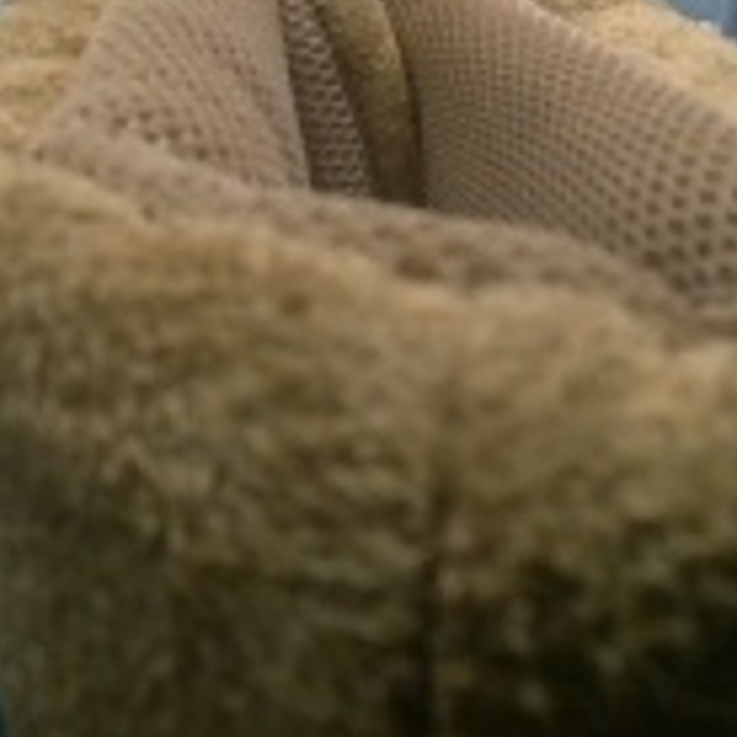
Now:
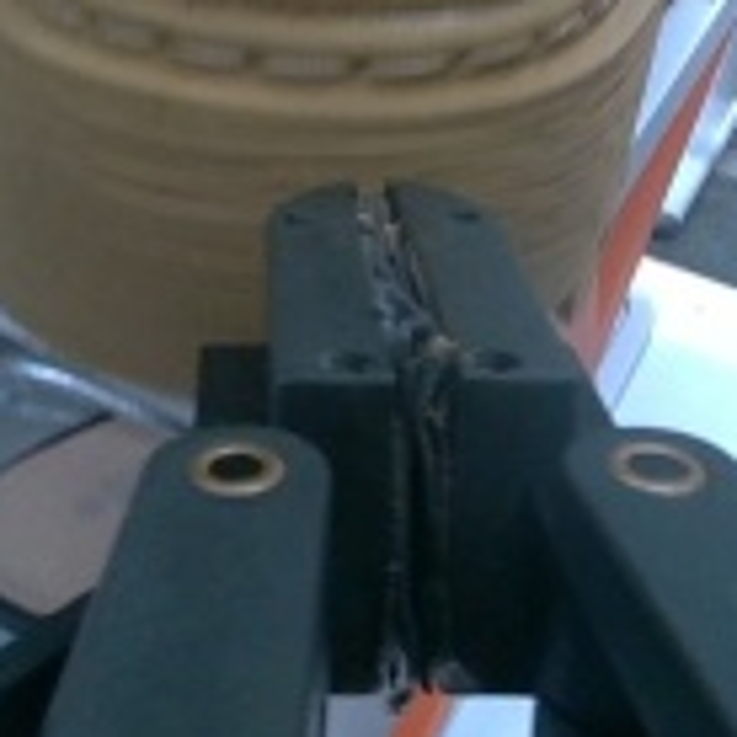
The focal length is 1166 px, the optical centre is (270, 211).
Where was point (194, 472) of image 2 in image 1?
on the gripper
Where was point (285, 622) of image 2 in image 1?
on the gripper
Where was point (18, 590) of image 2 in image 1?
out of view
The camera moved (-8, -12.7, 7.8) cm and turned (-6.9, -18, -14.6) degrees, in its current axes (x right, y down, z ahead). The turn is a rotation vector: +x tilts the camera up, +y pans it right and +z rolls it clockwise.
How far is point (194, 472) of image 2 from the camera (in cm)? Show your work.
Same point in image 1: it moves with the camera, so can't triangulate
Estimated depth ≈ 7.0 cm
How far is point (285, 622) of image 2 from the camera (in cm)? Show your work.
Same point in image 1: it moves with the camera, so can't triangulate
Estimated depth ≈ 5.8 cm
